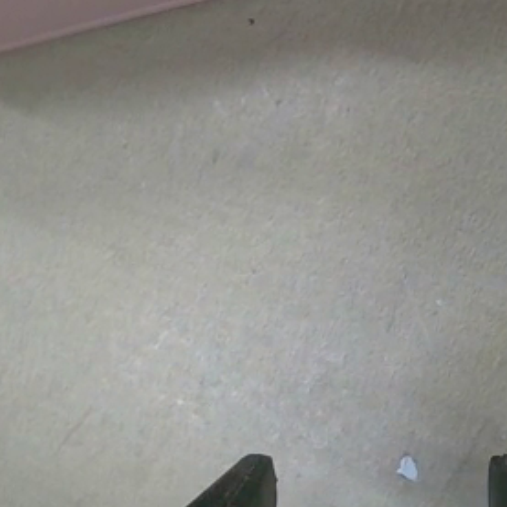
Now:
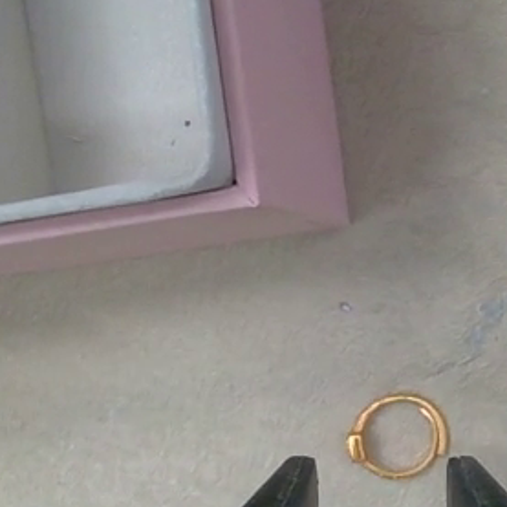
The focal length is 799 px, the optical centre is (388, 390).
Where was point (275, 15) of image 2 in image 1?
out of view
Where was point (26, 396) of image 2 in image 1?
[427, 116]
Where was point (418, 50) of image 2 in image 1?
out of view
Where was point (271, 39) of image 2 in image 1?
out of view
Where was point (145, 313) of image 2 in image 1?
out of view
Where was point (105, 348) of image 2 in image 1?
out of view
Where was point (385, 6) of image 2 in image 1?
out of view
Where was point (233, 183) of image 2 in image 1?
out of view
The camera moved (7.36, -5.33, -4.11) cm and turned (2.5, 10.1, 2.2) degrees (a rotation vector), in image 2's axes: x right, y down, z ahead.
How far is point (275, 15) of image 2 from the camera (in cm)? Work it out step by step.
Match in image 1: out of view, so can't triangulate
Estimated depth ~ 14.1 cm
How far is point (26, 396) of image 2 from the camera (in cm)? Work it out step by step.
Match in image 1: (427, 116)
Lens distortion: small
Without the rotation = (427, 116) rotated by (-2.5, -10.1, -2.2) degrees = (276, 154)
Shift in x = 276 - 26 = 250 px
Pixels from centre = 276 - 388 = -112 px
Depth = (focal length * move right - pixels from centre * move ahead) / shift = (799 * 7.36 - (-112) * (-4.11)) / 250 = (5880.64 - 460.32) / 250 = 5420.32 / 250 = 21.7 cm
